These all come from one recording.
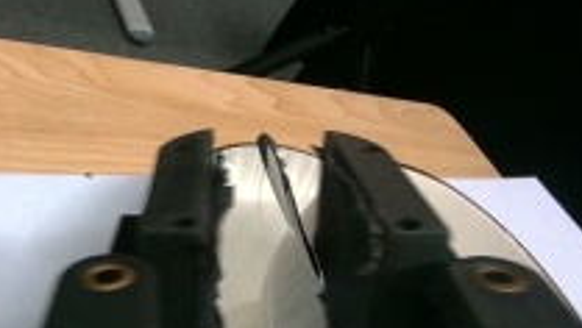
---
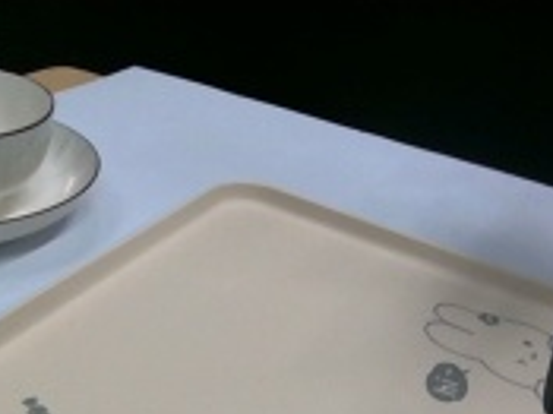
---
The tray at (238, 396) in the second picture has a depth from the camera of 30cm.
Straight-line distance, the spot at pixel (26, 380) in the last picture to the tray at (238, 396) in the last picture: 9cm.
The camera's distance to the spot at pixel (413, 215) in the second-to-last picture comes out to 9cm.
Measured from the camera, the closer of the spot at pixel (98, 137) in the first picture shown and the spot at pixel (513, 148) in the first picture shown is the spot at pixel (98, 137) in the first picture shown.
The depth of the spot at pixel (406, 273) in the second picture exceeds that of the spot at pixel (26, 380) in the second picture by 15cm.
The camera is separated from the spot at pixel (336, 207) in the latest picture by 50cm.
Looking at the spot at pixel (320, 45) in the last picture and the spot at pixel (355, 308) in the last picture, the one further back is the spot at pixel (320, 45) in the last picture.
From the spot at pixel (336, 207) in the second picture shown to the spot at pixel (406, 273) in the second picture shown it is 9cm.
